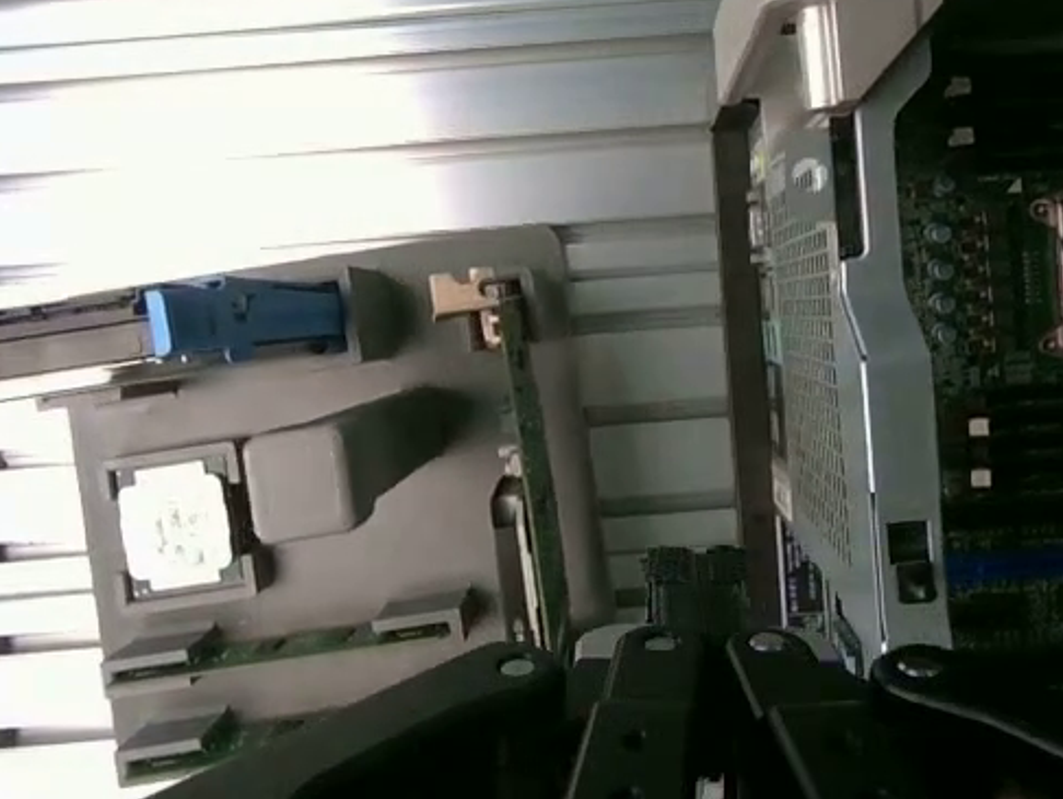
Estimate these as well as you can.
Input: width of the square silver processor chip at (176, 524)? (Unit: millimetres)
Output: 44 millimetres.
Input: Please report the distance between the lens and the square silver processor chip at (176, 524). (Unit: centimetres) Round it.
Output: 35 centimetres.
